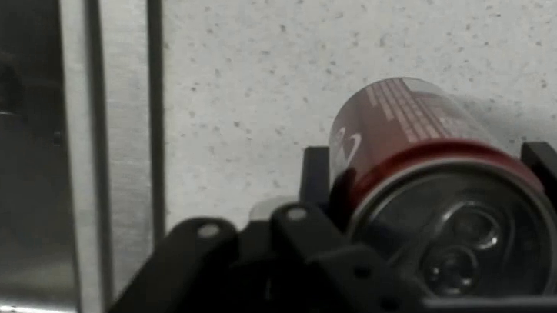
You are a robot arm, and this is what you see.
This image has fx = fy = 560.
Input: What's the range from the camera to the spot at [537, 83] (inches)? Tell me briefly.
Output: 10.4 in from the camera.
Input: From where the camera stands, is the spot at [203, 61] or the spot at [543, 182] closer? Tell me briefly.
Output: That would be the spot at [543, 182].
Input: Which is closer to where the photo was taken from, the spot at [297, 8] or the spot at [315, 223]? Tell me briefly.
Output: The spot at [315, 223] is in front.
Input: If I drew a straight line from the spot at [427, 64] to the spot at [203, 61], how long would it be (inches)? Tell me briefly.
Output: Estimated: 4.3 in.
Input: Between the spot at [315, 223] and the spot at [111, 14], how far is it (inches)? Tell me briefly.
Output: Around 7.0 in, point to point.
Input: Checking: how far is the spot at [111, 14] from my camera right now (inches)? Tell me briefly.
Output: The spot at [111, 14] sits about 10.1 in away.
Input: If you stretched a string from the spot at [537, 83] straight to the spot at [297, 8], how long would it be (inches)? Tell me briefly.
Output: Just about 4.8 in.
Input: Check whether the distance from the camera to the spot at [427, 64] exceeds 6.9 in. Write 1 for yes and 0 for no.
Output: 1
